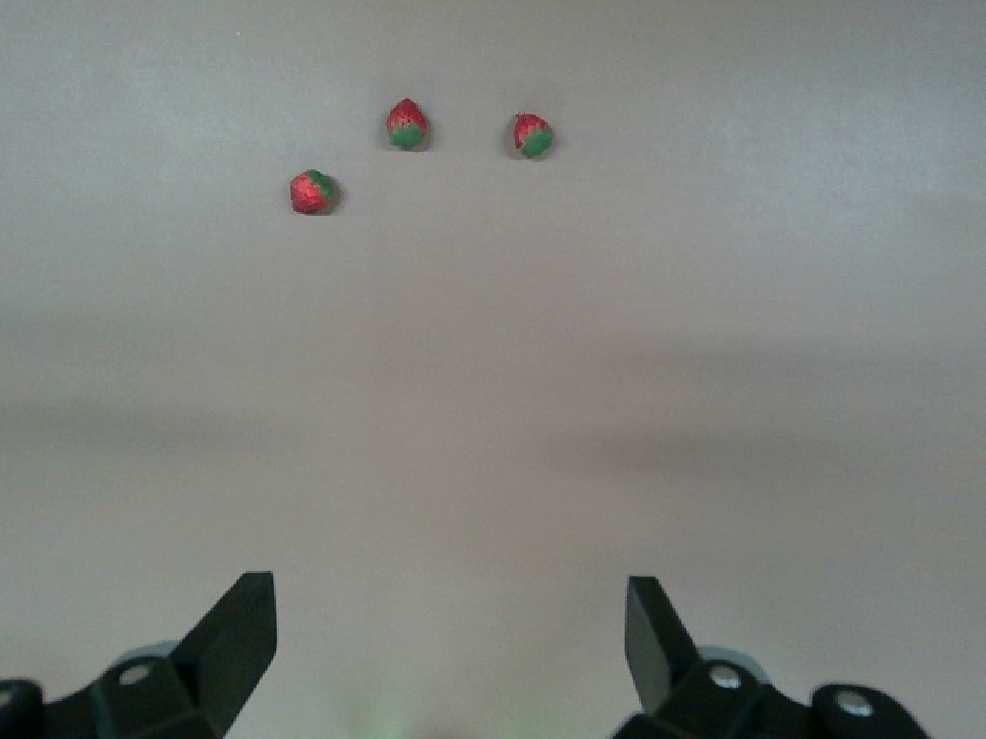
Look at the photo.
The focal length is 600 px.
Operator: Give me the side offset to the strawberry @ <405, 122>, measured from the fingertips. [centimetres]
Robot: 5.8 cm to the left
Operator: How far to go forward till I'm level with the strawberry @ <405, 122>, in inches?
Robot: 13.1 in
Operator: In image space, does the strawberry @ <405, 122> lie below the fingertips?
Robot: no
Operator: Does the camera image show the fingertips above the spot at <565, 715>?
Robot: yes
